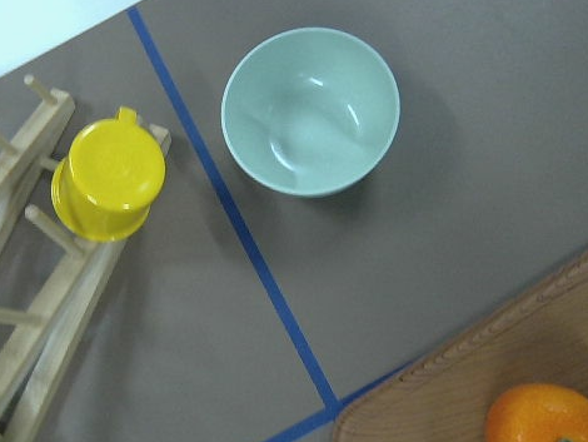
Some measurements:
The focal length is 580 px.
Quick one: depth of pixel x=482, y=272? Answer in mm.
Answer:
458 millimetres.
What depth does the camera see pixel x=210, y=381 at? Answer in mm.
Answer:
453 millimetres.
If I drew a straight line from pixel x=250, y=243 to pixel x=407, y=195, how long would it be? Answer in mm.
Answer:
133 millimetres.
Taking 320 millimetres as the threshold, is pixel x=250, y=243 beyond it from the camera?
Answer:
Yes.
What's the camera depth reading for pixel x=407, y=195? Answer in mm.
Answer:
480 millimetres.
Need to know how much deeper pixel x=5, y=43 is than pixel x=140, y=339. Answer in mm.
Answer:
216 millimetres.
